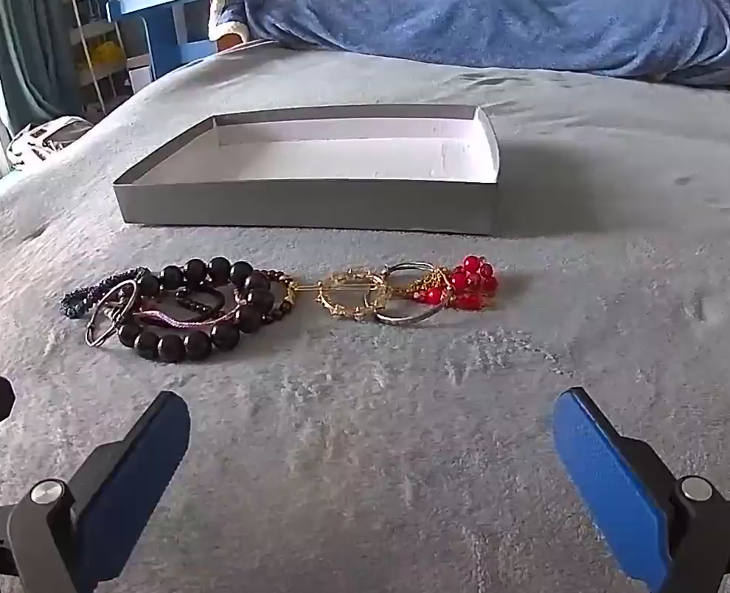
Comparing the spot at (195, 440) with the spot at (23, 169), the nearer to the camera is the spot at (195, 440).
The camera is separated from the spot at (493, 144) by 33.3 cm.
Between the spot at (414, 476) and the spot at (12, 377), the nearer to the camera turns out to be the spot at (414, 476).
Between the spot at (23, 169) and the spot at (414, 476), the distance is 187.9 cm.
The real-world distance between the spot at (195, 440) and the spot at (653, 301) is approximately 24.9 cm.
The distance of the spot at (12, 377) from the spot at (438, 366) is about 23.7 cm.
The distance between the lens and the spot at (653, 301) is 22.5 cm.
